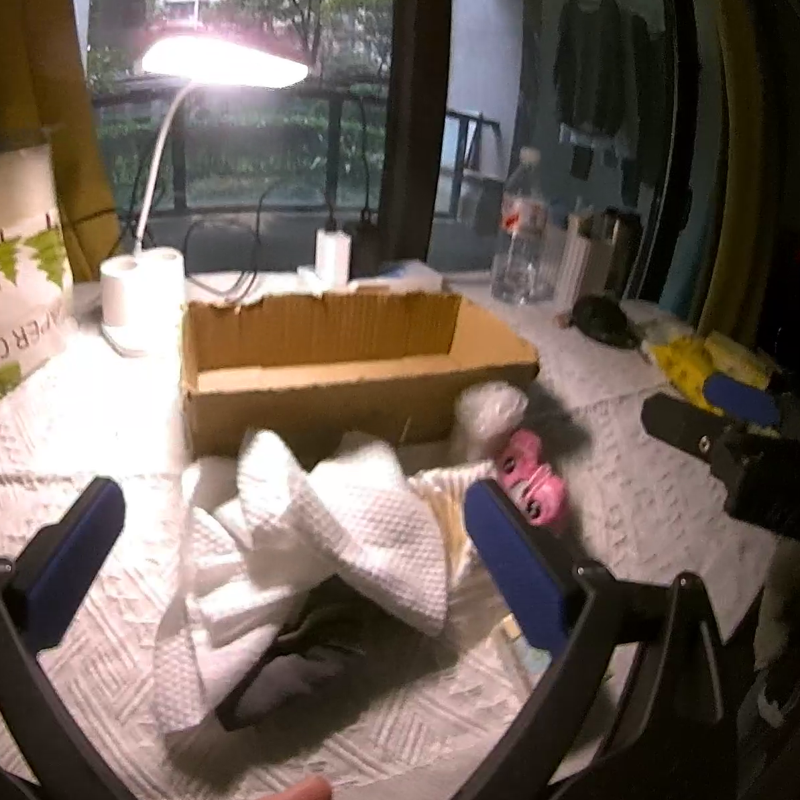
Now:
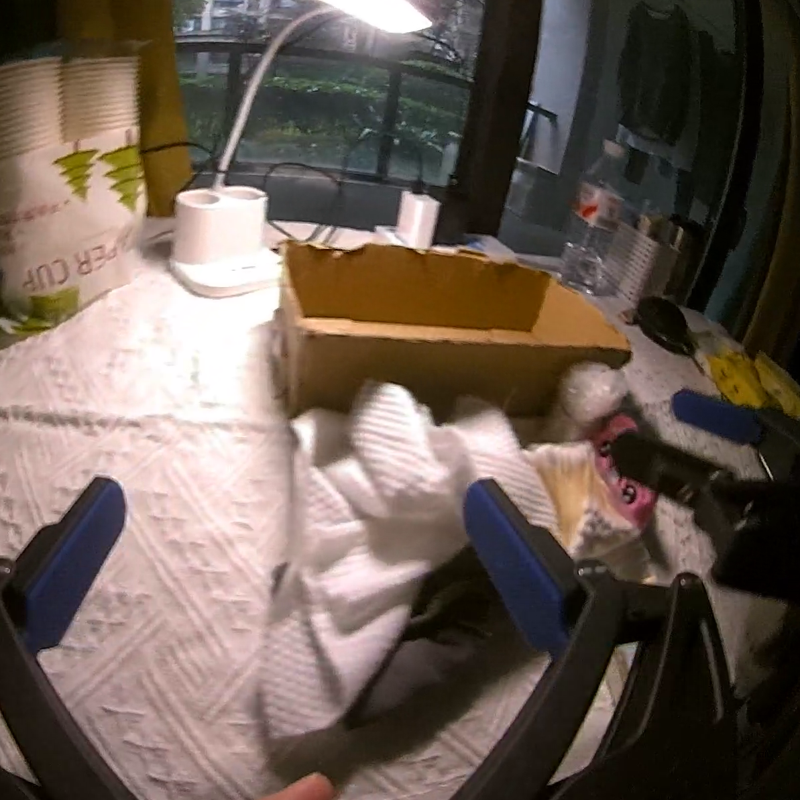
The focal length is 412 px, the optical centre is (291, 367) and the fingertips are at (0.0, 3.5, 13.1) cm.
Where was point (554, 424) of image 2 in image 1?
[456, 446]
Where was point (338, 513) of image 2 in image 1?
[222, 547]
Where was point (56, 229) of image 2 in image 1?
out of view
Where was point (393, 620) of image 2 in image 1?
[260, 637]
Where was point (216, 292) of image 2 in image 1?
[138, 352]
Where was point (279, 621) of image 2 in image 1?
[169, 637]
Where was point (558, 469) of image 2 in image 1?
[448, 492]
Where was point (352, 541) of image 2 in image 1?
[232, 570]
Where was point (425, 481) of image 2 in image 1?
[275, 518]
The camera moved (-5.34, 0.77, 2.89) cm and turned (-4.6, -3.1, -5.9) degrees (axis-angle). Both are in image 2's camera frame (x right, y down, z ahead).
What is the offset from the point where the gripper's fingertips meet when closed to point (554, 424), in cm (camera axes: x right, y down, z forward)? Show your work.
Same point in image 1: (456, 446)
Lens distortion: too large to triangulate
Depth ≈ 23.2 cm
Right of the camera ≈ 17.6 cm
Down from the camera ≈ 3.8 cm
Offset = (right, down, depth) − fingertips = (17.6, 3.8, 23.2) − (0.0, 3.5, 13.1) = (17.6, 0.3, 10.1) cm
Is that point where the fingertips would close? no
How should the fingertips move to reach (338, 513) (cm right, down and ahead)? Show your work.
Same point in image 1: (222, 547)
Lens distortion: too large to triangulate
Depth ≈ 16.3 cm
Right of the camera ≈ 2.0 cm
Down from the camera ≈ 6.1 cm
Offset = (right, down, depth) − fingertips = (2.0, 6.1, 16.3) − (0.0, 3.5, 13.1) = (2.0, 2.6, 3.2) cm
Is that point where the fingertips would close? no
